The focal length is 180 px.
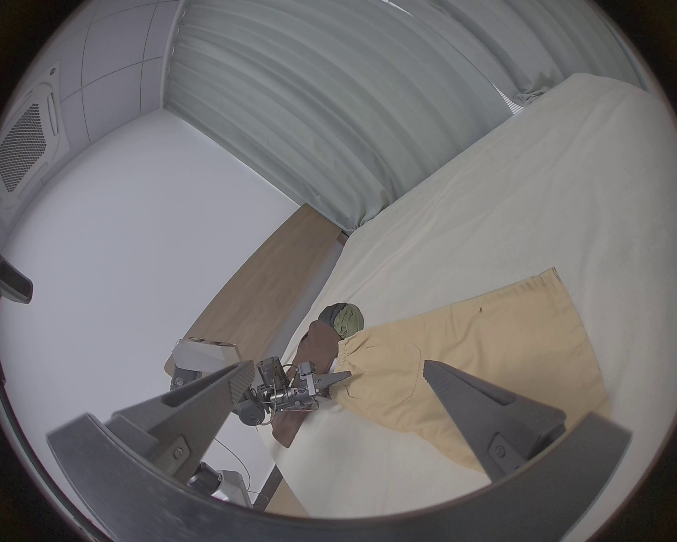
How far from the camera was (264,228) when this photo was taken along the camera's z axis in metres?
1.237

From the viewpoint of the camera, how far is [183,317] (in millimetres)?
773

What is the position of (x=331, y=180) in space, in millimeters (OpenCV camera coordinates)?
(-48, -672, 1269)

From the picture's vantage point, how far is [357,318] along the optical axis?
0.566 metres

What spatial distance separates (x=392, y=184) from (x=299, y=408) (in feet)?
4.189

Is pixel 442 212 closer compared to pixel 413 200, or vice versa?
pixel 442 212

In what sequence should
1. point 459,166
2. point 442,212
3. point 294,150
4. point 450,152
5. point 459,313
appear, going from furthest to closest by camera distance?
point 294,150 → point 450,152 → point 459,166 → point 442,212 → point 459,313

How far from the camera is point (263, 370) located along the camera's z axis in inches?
14.39

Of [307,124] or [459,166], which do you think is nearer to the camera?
[459,166]

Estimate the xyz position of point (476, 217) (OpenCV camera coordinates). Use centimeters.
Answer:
(37.7, -14.6, 41.2)

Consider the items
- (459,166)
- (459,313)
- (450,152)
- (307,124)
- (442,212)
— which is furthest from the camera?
(307,124)

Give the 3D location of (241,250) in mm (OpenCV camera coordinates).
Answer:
(-619, -135, 1088)

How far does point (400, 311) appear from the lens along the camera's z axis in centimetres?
45.1

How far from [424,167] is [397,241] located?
24.58 inches

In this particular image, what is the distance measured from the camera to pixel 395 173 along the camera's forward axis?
3.469 feet

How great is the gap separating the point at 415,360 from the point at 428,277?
8.90 inches

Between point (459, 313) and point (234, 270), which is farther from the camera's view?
point (234, 270)

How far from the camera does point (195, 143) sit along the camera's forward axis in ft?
3.834

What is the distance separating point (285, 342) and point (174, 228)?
39.41 inches

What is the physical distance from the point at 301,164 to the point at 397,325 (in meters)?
1.325

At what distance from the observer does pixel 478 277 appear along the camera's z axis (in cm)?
31.0

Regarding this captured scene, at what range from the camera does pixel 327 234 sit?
144.5cm

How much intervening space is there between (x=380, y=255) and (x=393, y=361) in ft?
1.690
